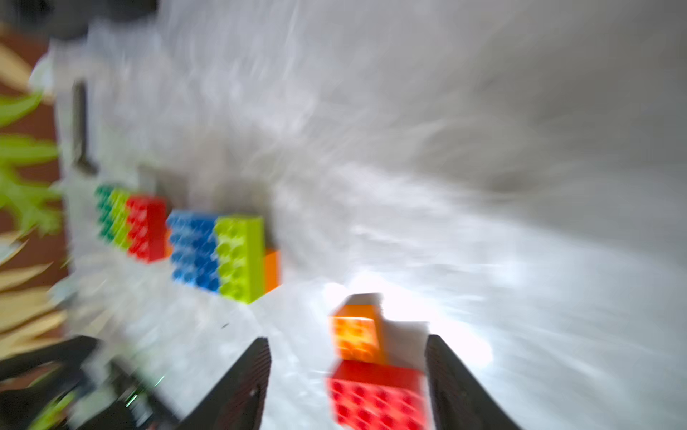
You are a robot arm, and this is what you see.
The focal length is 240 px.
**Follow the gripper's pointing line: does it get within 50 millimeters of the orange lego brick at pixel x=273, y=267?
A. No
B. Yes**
A

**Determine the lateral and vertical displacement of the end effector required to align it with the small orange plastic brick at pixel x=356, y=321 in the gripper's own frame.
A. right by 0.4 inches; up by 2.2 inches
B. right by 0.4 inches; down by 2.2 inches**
B

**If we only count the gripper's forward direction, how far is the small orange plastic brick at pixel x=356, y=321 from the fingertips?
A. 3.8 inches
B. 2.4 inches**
B

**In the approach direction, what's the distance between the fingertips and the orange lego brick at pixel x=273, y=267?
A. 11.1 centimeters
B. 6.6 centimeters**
A

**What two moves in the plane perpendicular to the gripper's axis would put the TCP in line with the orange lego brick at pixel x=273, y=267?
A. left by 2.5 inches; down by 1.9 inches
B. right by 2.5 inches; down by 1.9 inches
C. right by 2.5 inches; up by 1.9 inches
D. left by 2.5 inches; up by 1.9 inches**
A

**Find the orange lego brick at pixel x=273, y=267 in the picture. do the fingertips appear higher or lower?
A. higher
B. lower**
B

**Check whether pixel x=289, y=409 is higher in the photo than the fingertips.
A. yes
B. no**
B

